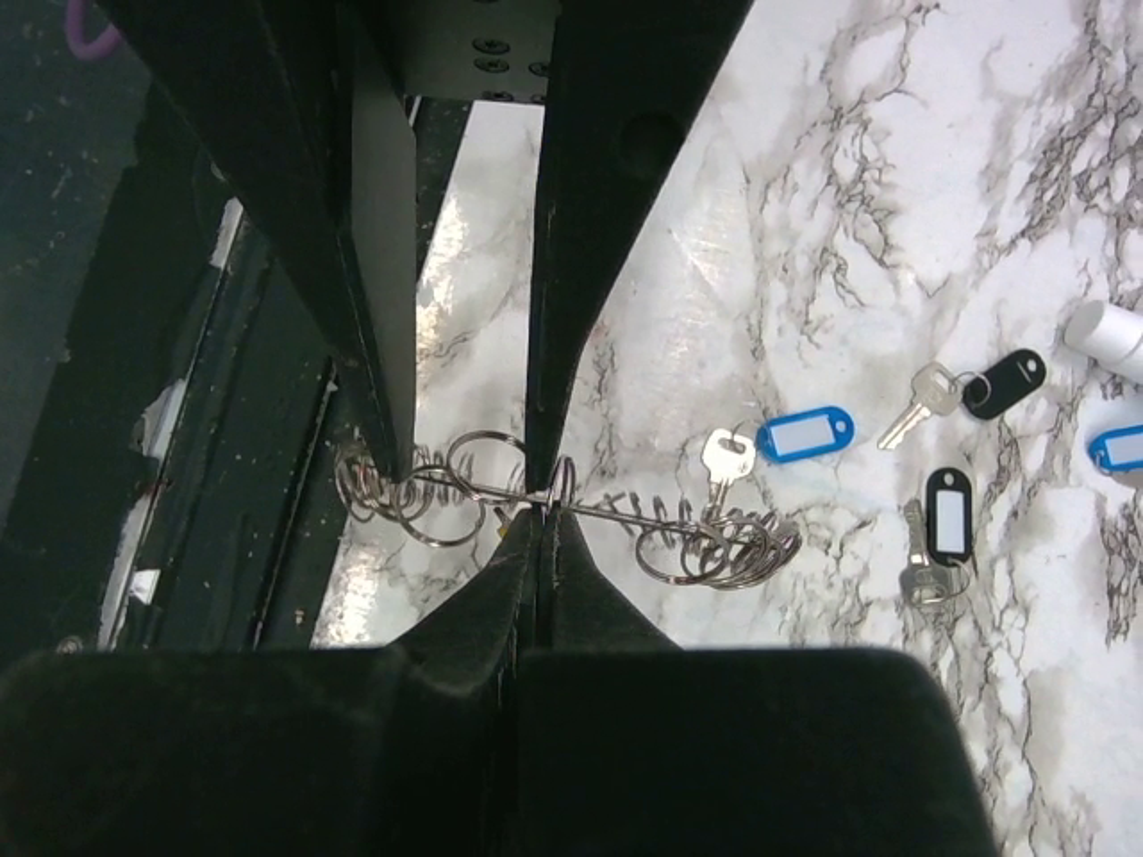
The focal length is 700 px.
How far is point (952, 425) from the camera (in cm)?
34.9
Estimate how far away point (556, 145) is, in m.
0.09
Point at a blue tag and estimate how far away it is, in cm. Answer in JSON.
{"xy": [824, 429], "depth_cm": 34.3}
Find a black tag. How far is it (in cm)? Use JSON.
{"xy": [1018, 375], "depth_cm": 34.9}
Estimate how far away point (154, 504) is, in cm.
33.1
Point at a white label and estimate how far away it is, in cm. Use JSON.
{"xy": [951, 500], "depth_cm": 34.3}
